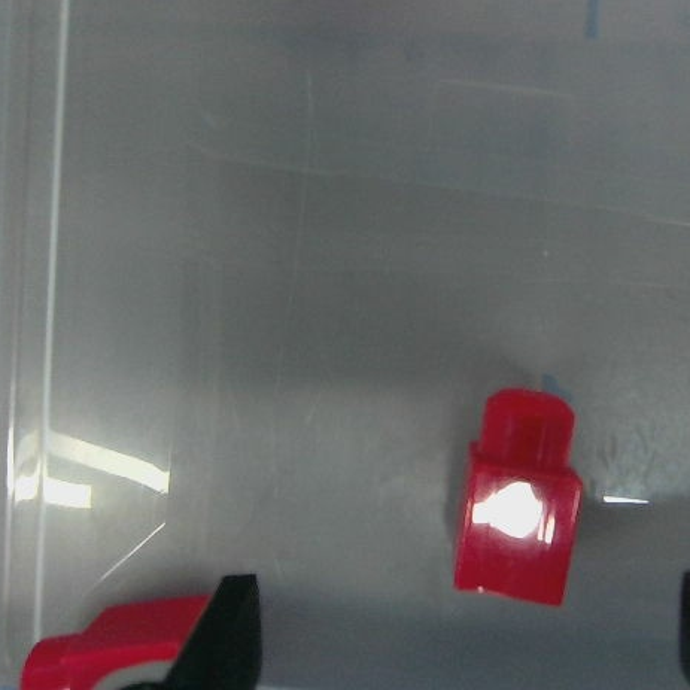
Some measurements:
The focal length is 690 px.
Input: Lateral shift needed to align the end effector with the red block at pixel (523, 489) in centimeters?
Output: 1.7 cm to the right
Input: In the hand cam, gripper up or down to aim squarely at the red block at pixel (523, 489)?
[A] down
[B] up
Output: [B]
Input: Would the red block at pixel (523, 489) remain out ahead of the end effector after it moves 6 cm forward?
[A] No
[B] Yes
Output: [A]
